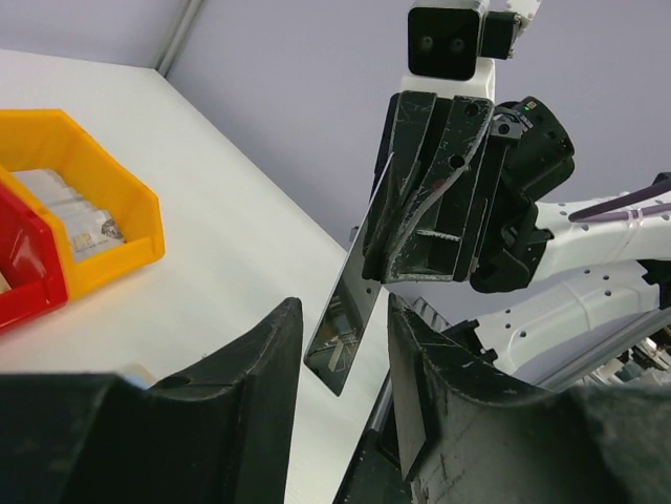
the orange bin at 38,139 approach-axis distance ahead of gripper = 11 inches
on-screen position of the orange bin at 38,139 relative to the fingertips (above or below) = Above
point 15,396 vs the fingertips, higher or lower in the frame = Lower
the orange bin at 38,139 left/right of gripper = Left
